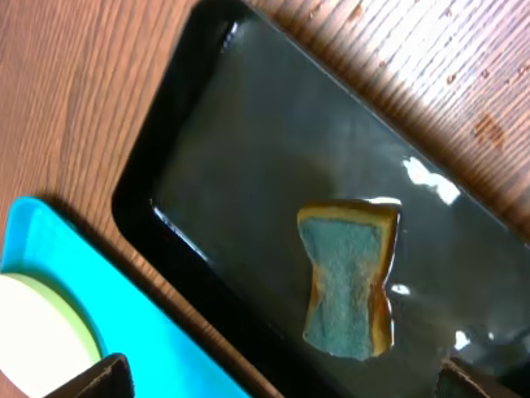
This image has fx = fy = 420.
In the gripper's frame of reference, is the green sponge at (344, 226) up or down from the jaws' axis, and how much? down 1.1 inches
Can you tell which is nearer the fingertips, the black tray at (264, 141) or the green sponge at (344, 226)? green sponge
